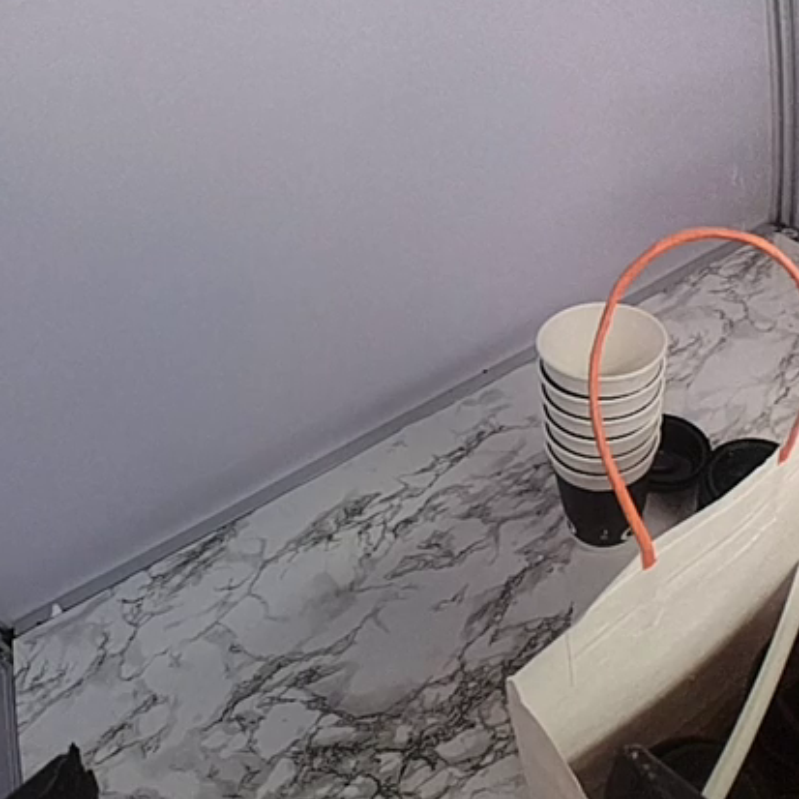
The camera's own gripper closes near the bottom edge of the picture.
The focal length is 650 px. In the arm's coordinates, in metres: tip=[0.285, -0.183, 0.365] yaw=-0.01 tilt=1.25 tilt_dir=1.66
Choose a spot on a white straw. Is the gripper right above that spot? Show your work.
White straw: pixel (774, 664)
Spot straight below the gripper: below the picture
Offset right in the picture ≈ 0.147 m
Offset up in the picture ≈ 0.079 m
Picture right, in the arm's axes = (cos(yaw), sin(yaw)) = (cos(-0.01), sin(-0.01)) = (1.000, -0.010)
Picture up, in the arm's axes = (-sin(yaw), cos(yaw)) = (0.010, 1.000)
Move = offset right * picture right + offset up * picture up = 0.147 * (1.000, -0.010) + 0.079 * (0.010, 1.000) = (0.148, 0.078) m
Target = tip + move = (0.285, -0.183) + (0.148, 0.078) = (0.433, -0.105) m
Length of the move = sqrt(0.148^2 + 0.078^2) = 0.167 m
Lined up (within 0.02 m)? 0.167 >= 0.02, so no
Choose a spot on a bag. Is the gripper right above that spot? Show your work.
Bag: pixel (680, 598)
Spot straight below the gripper: below the picture
Offset right in the picture ≈ 0.096 m
Offset up in the picture ≈ 0.096 m
Picture right, in the arm's axes = (cos(yaw), sin(yaw)) = (cos(-0.01), sin(-0.01)) = (1.000, -0.010)
Picture up, in the arm's axes = (-sin(yaw), cos(yaw)) = (0.010, 1.000)
Move = offset right * picture right + offset up * picture up = 0.096 * (1.000, -0.010) + 0.096 * (0.010, 1.000) = (0.097, 0.095) m
Target = tip + move = (0.285, -0.183) + (0.097, 0.095) = (0.382, -0.088) m
Length of the move = sqrt(0.097^2 + 0.095^2) = 0.136 m
Lined up (within 0.02 m)? 0.136 >= 0.02, so no
